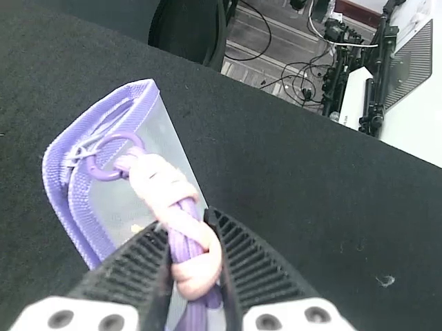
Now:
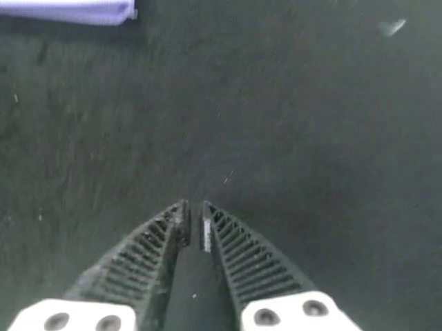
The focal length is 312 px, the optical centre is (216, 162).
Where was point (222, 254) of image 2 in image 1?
on the gripper
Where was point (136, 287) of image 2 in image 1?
on the gripper
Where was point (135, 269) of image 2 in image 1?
on the gripper
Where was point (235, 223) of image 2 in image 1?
on the gripper
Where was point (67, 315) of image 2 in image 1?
on the gripper
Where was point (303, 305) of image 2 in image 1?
on the gripper
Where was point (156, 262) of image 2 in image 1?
on the gripper
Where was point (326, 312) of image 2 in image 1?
on the gripper
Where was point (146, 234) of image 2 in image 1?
on the gripper
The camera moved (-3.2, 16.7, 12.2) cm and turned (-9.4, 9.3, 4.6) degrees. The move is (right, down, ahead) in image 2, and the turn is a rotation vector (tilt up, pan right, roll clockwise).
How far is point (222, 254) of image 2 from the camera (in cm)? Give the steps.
In image 1: it moves with the camera, so can't triangulate
Depth by eye: about 10.0 cm
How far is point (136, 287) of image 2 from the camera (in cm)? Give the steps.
In image 1: it moves with the camera, so can't triangulate
Depth by eye: about 8.4 cm
